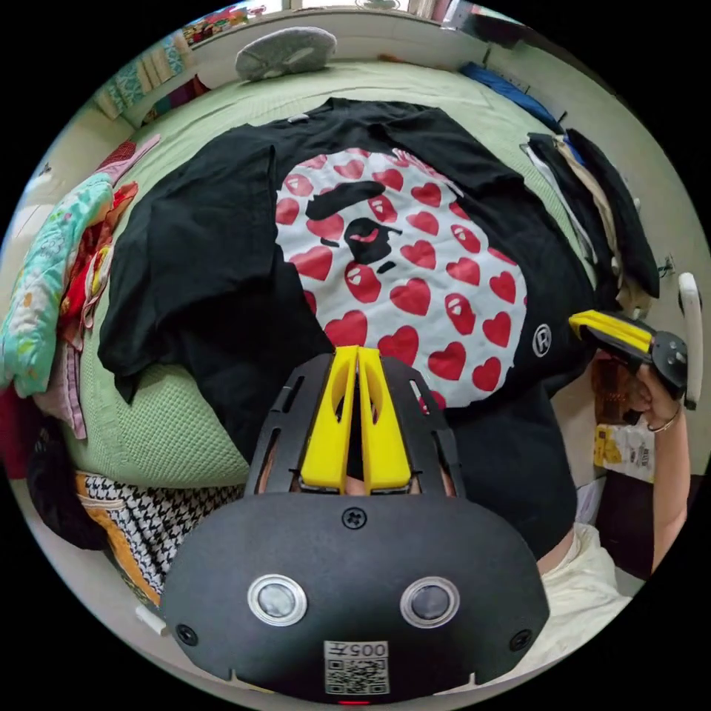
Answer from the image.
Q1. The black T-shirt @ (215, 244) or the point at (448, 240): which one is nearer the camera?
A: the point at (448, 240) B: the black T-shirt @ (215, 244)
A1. B

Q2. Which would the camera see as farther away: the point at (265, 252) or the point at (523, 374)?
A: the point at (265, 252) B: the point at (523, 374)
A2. B

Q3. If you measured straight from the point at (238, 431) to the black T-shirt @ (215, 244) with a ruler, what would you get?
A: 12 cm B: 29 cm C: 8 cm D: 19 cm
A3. D

